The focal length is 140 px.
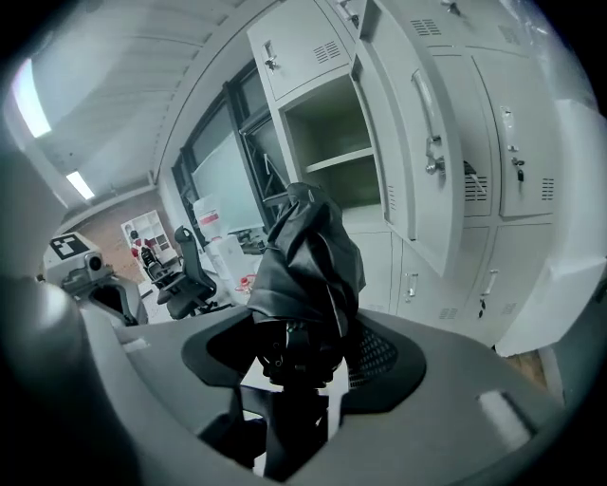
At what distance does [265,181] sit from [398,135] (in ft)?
5.096

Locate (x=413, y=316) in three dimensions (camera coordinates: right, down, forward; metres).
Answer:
(0.438, 0.306, 0.447)

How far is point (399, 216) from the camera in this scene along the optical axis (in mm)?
277

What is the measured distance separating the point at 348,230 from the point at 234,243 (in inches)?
54.69

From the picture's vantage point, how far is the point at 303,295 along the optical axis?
81 mm

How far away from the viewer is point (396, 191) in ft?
0.874

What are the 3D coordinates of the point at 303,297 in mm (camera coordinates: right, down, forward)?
(0, 34, 80)

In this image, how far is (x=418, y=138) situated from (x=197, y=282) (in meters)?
1.929

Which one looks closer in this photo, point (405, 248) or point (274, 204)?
point (405, 248)

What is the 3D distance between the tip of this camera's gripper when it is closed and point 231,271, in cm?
156.0

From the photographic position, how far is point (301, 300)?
80 mm

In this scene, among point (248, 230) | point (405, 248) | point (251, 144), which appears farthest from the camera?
point (248, 230)

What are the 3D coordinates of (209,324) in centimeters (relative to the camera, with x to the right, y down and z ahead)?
(-5.1, 4.5, 6.2)

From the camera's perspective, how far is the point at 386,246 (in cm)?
40.1

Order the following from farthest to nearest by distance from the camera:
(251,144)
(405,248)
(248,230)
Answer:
(248,230), (251,144), (405,248)

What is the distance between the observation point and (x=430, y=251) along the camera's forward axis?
18.7cm

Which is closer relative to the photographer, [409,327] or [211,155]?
[409,327]

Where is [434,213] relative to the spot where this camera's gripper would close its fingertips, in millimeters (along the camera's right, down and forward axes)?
(194, -91, 54)

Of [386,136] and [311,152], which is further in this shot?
[311,152]

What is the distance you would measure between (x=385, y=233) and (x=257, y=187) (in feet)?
4.689

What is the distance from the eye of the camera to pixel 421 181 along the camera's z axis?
0.579 feet

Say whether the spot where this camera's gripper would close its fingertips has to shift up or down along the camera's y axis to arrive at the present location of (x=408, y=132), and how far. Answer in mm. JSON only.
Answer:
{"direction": "up", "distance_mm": 223}

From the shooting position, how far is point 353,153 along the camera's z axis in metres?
0.373

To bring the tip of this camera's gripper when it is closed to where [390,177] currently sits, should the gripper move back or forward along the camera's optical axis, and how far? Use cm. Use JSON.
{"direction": "forward", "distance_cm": 18.4}

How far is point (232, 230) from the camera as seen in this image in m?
2.177

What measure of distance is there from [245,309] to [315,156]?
59.2 cm

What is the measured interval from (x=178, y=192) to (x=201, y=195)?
135.4 cm
